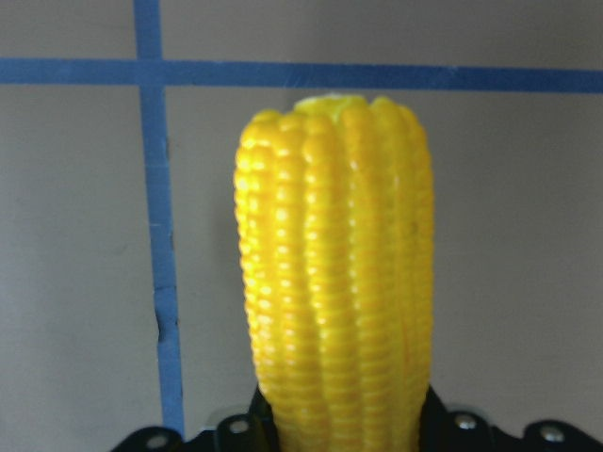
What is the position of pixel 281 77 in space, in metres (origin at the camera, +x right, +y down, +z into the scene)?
(-0.010, -0.060, 0.177)

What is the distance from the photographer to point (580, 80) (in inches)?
7.32

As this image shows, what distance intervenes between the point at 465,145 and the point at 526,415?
14.4cm

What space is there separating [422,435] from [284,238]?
6.2cm

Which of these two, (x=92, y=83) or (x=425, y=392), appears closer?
(x=425, y=392)

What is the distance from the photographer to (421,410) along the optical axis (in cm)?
11.7

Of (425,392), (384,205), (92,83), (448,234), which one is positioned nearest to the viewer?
(384,205)

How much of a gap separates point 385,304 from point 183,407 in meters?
0.15

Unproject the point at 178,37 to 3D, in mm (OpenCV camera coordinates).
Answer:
(-50, -74, 171)

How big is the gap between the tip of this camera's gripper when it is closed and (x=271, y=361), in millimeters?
63

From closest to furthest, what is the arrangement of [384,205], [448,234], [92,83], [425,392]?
[384,205] → [425,392] → [92,83] → [448,234]

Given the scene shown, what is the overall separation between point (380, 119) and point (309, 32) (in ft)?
0.32

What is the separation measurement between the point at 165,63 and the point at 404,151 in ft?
0.39

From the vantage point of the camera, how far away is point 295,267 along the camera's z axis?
9.7 centimetres

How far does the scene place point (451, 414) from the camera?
11.4 cm

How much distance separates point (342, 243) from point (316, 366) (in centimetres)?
3.1

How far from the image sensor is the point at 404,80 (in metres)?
0.18

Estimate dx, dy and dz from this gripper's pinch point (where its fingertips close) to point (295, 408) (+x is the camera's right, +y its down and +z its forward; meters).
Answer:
(-0.014, -0.014, -0.054)

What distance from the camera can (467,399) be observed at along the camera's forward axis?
0.717 ft

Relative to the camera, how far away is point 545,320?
211mm

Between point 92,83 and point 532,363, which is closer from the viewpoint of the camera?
point 92,83

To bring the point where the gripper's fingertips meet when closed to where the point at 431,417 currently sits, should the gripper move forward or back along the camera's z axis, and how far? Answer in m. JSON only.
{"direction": "back", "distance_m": 0.048}

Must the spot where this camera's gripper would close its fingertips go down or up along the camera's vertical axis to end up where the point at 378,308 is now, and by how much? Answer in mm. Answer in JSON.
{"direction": "up", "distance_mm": 40}

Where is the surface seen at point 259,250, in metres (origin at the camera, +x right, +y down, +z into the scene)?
(-0.011, 0.006, 0.101)

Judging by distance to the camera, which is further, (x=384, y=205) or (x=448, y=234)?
(x=448, y=234)

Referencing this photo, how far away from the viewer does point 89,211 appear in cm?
18.5

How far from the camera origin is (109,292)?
0.19 metres
